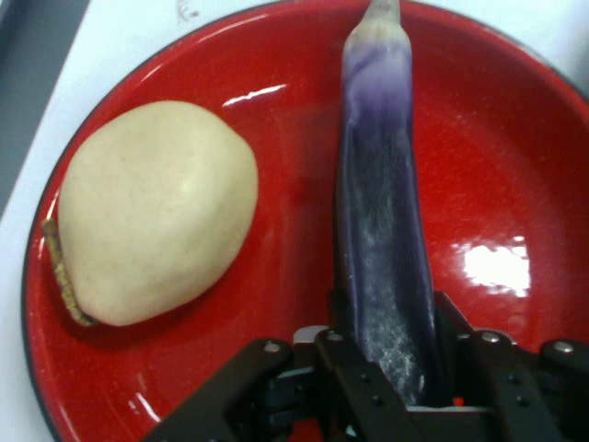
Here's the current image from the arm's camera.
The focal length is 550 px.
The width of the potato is 8.5 centimeters.
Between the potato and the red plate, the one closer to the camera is the potato.
